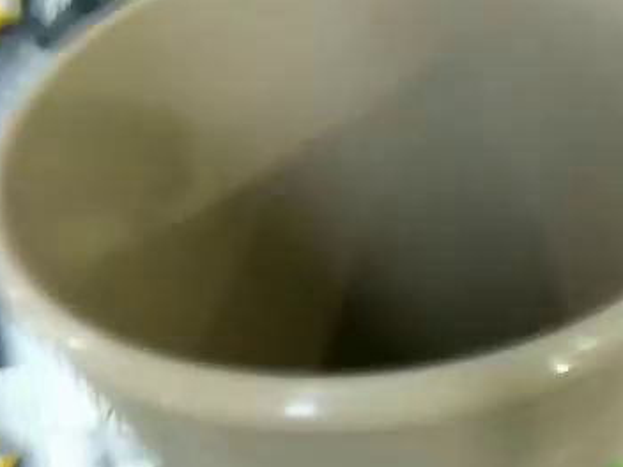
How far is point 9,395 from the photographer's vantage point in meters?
0.78

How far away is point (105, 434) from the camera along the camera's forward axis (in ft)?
2.25

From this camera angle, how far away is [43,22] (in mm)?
702

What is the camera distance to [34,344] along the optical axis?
74.8 cm
